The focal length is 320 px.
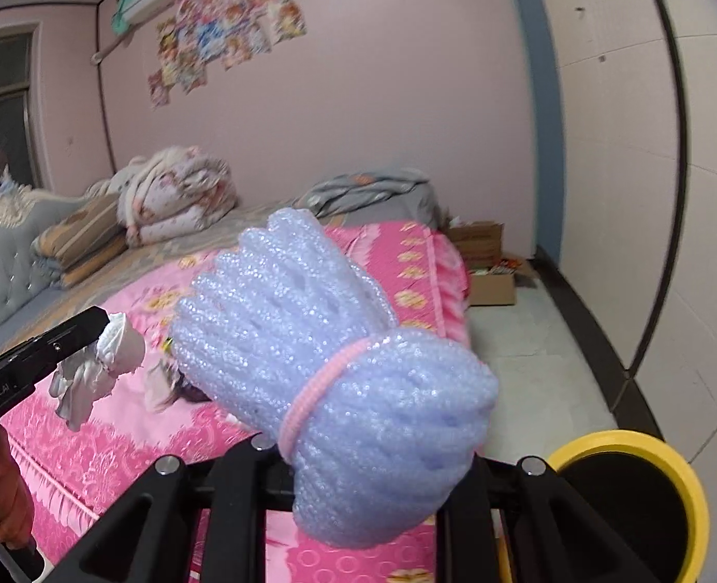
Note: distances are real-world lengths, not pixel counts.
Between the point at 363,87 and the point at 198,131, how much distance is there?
1095 mm

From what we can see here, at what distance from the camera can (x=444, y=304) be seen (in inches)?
20.52

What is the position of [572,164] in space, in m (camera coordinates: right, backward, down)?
(0.881, -1.018, -0.526)

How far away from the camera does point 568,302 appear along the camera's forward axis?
1.21m

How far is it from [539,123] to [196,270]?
166.5cm

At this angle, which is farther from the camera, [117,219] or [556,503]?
[117,219]

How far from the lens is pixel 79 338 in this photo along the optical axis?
0.400 ft

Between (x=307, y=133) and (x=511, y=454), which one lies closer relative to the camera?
(x=511, y=454)

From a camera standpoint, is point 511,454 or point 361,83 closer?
point 511,454

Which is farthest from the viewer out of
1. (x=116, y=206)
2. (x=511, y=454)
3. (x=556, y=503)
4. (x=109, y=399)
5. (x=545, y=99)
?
(x=116, y=206)

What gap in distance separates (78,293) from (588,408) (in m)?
2.14

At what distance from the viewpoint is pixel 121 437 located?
277 millimetres

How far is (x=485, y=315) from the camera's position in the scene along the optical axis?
1.41m

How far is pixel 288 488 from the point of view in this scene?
0.07 metres

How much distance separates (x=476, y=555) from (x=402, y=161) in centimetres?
174.8

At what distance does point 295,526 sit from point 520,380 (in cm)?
105.2

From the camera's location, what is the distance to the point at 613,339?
0.81m

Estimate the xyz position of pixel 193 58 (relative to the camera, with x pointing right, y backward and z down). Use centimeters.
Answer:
(-104.2, -142.6, -150.7)

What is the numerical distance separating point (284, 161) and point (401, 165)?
0.67 meters

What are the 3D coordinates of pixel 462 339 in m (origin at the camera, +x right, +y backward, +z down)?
(0.159, -0.465, 0.073)

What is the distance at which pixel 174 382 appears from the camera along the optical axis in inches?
14.44

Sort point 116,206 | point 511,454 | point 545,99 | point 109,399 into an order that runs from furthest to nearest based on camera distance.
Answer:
1. point 116,206
2. point 545,99
3. point 511,454
4. point 109,399

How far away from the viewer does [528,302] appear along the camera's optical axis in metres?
1.44
